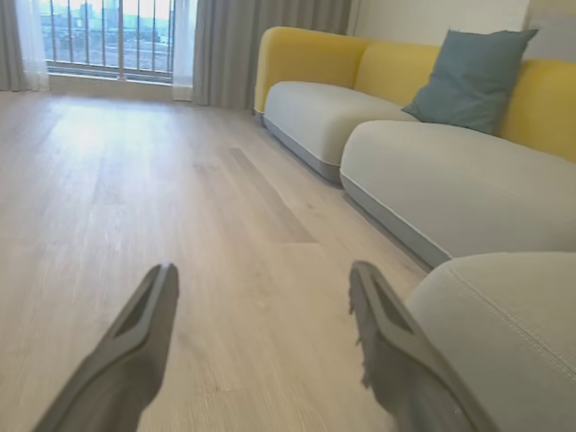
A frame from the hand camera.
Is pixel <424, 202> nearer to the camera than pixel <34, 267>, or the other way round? Pixel <34, 267>.
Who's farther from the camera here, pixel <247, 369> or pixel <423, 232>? Pixel <423, 232>.
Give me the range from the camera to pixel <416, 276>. About 128.9 cm.
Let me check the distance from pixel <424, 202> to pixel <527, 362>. About 89.9 cm.
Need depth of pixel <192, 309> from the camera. About 100.1 cm.
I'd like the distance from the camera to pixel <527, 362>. About 47.6 cm.
